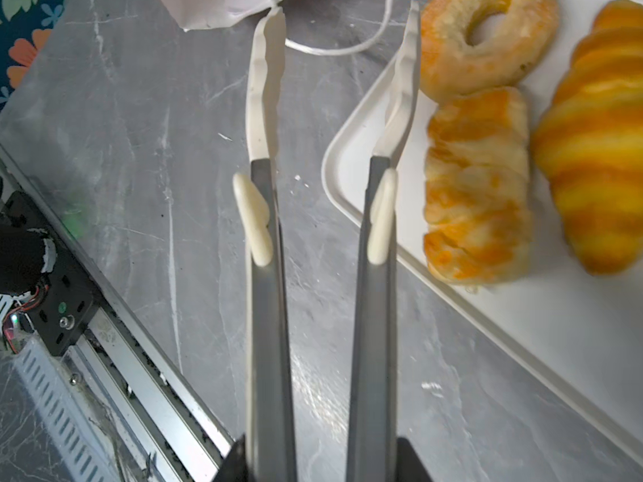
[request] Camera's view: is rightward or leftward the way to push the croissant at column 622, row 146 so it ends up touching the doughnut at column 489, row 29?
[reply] leftward
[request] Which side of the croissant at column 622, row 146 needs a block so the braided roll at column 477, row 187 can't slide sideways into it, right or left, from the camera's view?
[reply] left
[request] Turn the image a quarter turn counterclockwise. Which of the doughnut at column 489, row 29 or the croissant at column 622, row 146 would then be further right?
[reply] the croissant
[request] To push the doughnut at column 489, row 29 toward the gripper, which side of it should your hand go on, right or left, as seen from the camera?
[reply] right
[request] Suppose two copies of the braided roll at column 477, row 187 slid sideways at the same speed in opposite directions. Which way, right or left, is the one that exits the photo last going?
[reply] left
